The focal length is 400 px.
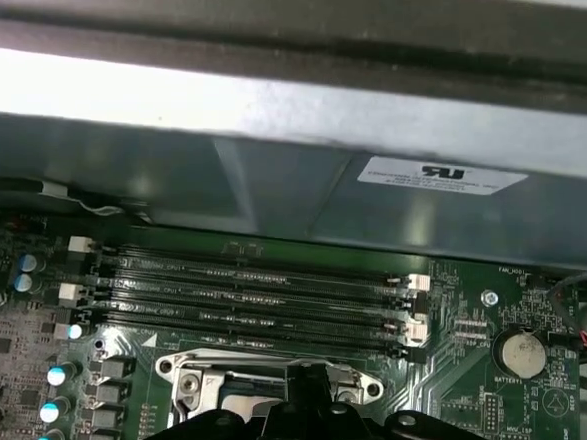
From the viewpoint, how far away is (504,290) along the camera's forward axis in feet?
0.62

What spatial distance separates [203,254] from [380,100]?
0.505 feet

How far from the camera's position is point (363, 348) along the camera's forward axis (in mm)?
180

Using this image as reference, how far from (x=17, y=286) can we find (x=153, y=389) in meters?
0.08

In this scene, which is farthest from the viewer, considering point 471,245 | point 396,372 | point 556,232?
point 396,372

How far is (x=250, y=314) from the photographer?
180 mm

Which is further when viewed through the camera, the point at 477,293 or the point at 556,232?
the point at 477,293

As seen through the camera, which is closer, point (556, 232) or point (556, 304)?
point (556, 232)

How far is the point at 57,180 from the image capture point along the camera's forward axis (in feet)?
0.45

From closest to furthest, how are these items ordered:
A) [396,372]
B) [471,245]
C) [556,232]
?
1. [556,232]
2. [471,245]
3. [396,372]

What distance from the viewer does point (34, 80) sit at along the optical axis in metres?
0.04

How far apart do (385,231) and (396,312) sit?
5.0cm

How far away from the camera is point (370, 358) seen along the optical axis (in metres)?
0.18

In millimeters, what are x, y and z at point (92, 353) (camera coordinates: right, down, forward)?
(-91, 60, 175)

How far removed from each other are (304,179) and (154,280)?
0.12m

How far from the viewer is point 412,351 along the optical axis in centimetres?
16.5

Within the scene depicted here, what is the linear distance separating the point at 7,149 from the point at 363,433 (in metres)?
0.12

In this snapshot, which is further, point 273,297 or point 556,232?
point 273,297

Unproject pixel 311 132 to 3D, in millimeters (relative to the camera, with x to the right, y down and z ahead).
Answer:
(2, -9, 40)

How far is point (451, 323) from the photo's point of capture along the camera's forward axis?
0.611 ft

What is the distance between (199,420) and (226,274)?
8.5cm

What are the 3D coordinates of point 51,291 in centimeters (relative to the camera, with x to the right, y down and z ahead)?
(-11.2, 3.3, 17.8)

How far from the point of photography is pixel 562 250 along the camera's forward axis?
0.491 ft
